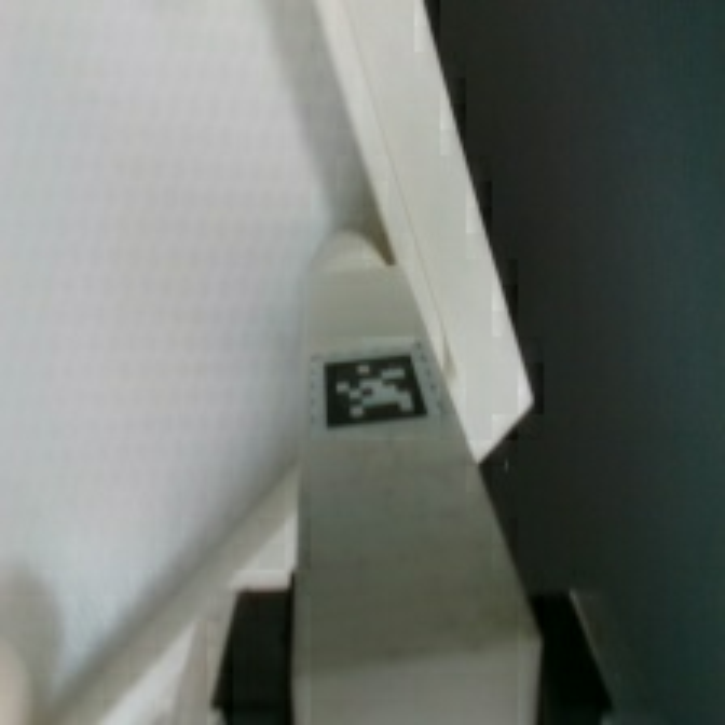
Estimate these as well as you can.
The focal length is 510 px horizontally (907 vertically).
How far does the surface at (x=496, y=260) lie from the point of view of this shot? Roughly is fine. Say it as you would aloud.
Answer:
eight inches
what's the real distance the surface at (x=496, y=260) to the surface at (x=176, y=66)
Roughly is fine. Say it as you would aloud.
Answer:
five inches
Farther one, the surface at (x=467, y=205) or the surface at (x=668, y=186)?
Answer:
the surface at (x=668, y=186)
Measure the surface at (x=95, y=519) to the surface at (x=506, y=108), straight line. Roughly is fine. Say it as you would aloud.
Answer:
seven inches
